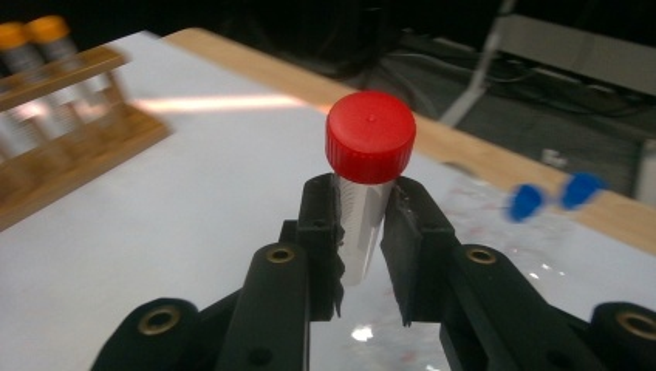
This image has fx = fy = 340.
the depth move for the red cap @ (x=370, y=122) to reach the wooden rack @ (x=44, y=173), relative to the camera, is farther
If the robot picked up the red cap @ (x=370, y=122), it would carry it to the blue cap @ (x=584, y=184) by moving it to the right in the frame.
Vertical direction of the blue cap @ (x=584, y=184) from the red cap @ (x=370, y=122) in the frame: down
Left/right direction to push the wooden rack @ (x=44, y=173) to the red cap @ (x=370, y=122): right.
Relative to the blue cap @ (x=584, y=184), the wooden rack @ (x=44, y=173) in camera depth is farther.
